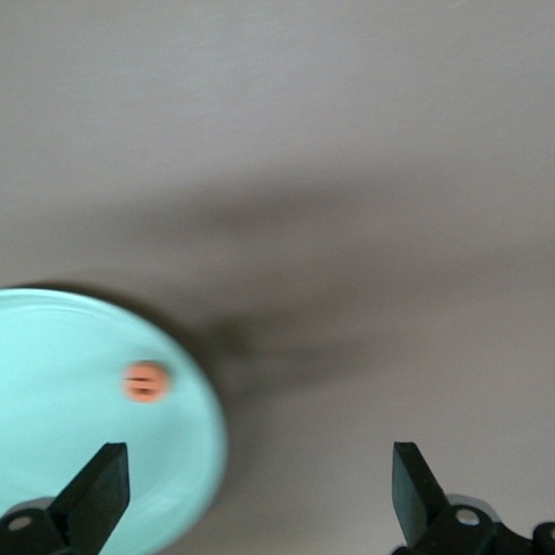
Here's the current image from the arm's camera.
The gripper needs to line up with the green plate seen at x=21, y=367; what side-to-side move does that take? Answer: Left 14.9 cm.
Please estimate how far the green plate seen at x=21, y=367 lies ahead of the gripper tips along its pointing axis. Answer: Approximately 9.9 cm.
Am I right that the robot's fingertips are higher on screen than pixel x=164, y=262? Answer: No.
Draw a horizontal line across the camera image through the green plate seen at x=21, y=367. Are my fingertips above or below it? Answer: Below.
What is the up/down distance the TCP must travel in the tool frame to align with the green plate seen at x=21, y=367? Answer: Up 0.4 cm.
